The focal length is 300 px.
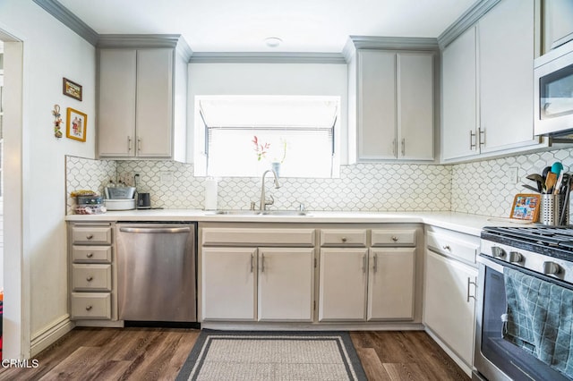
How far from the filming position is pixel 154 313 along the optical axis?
2365 mm

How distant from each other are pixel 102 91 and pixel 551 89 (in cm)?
327

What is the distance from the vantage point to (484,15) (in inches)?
83.1

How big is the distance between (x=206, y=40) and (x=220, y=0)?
0.62 metres

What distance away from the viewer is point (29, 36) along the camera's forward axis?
2006 mm

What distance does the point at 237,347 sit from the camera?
84.5 inches

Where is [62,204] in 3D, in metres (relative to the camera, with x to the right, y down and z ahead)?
(-1.78, 0.11, 2.34)

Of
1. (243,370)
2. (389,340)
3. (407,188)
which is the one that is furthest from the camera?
(407,188)

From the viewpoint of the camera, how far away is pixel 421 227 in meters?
2.39

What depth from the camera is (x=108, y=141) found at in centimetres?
269

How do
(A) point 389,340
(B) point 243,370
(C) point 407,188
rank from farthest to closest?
(C) point 407,188 > (A) point 389,340 > (B) point 243,370

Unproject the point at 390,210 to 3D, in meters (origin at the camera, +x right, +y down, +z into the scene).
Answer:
(1.05, 0.20, 2.96)

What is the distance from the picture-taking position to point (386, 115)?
2645mm

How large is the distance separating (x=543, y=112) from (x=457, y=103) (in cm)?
89

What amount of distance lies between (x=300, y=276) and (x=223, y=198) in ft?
3.80

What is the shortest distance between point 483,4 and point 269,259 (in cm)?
242

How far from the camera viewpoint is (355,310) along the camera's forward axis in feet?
7.72

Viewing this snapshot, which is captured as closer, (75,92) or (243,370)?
(243,370)

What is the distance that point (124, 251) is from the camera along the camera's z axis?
92.6 inches

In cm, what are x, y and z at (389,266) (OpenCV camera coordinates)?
(82, 61, 235)

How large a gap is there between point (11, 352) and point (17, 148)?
135 cm

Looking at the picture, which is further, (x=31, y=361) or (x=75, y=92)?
(x=75, y=92)
